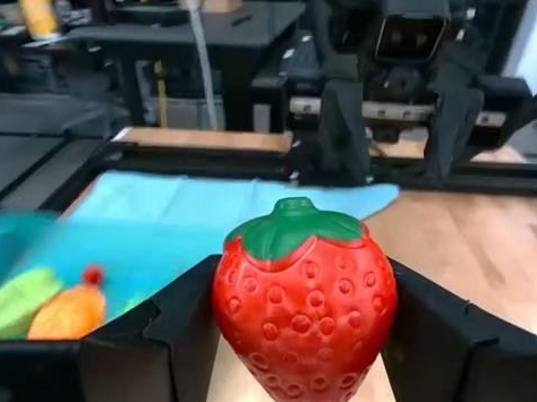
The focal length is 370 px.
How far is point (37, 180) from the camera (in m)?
2.069
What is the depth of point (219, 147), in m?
0.622
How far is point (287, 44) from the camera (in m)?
0.881
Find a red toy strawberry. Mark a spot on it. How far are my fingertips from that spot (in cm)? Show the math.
Where the fingertips would meet: at (297, 271), depth ≈ 11.0 cm
Red toy strawberry: at (304, 287), depth ≈ 6.8 cm
Ahead = object depth - fingertip depth = 6.8 - 11.0 = -4.2 cm
Right of the fingertips ≈ -0.3 cm
Down from the fingertips ≈ -0.4 cm
Straight-line distance = √(ahead² + right² + down²) = √((-4.2)² + (-0.3)² + (-0.4)²) = 4.2 cm
